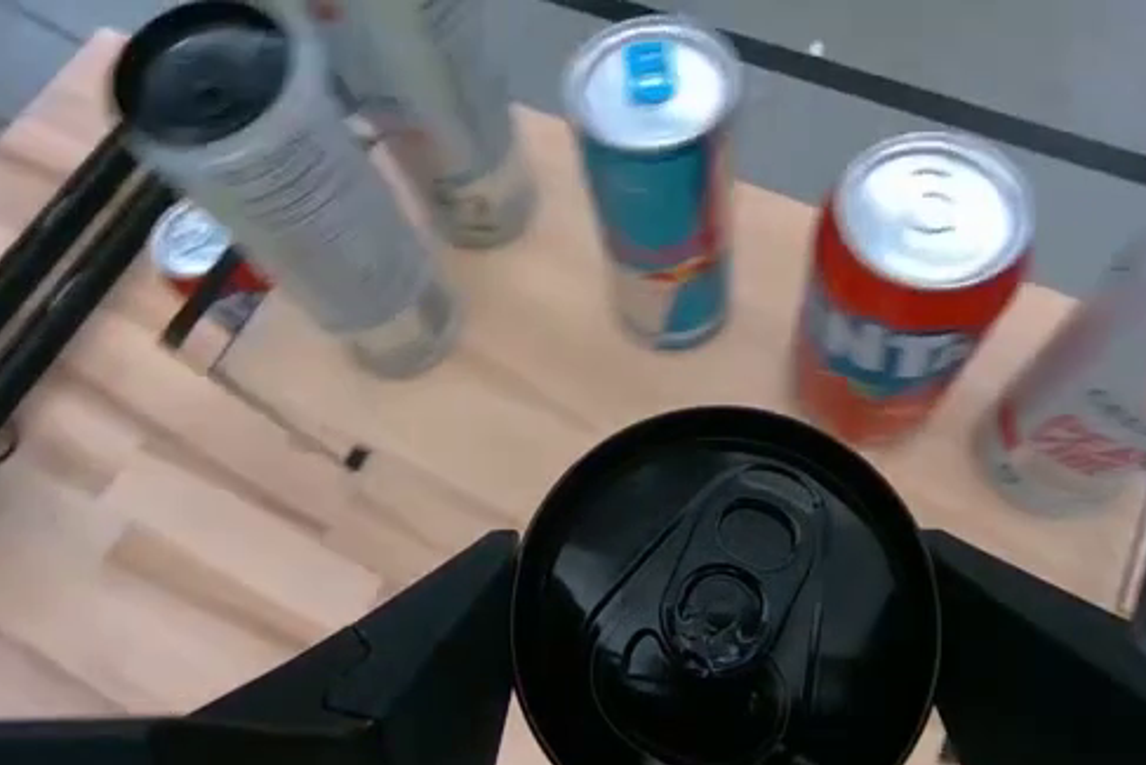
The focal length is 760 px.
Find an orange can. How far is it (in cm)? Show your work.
Position in the image: (923, 231)
Opposite edges: (816, 228), (982, 336)
Apparent size = √((982 - 816)² + (336 - 228)²) = 198 px
Physical size ≈ 5.9 cm
Distance = focal length × physical size / apparent size = 760 × 5.9 / 198 = 22.6 cm
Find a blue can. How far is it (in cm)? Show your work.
Position in the image: (655, 71)
Opposite edges: (589, 182), (730, 182)
Apparent size = 730 - 589 = 141 px
Physical size ≈ 4.6 cm
Distance = focal length × physical size / apparent size = 760 × 4.6 / 141 = 24.8 cm
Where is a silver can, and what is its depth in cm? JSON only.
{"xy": [420, 71], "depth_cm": 26.8}
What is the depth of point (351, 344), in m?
0.316
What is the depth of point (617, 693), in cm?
9.3
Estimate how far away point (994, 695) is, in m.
0.083
